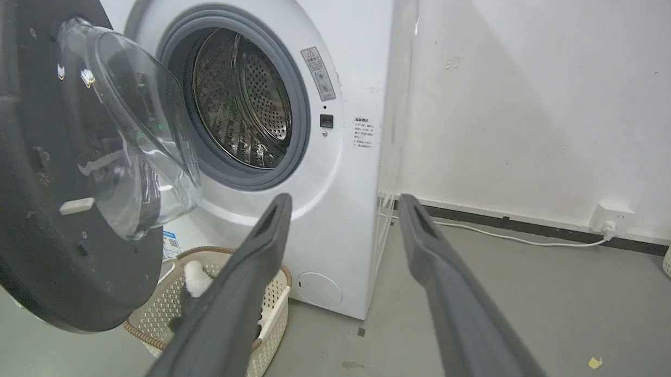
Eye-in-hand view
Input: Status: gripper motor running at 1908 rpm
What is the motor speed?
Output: 1908 rpm
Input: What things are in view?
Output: washing machine, laundry basket, gripper fingers, power cord, wall socket
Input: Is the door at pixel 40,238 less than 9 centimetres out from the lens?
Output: No
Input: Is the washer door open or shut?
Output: open
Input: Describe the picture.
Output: A gripper points toward a white front-loading washing machine with its round door open and a laundry basket on the grey floor beside it.
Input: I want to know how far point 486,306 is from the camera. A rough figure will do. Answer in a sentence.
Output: Seen from the camera, point 486,306 lies at a depth of 6 centimetres.
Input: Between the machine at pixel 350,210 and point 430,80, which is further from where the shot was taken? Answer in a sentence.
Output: Checking point 430,80 against the machine at pixel 350,210, the farther from the camera turns out to be point 430,80.
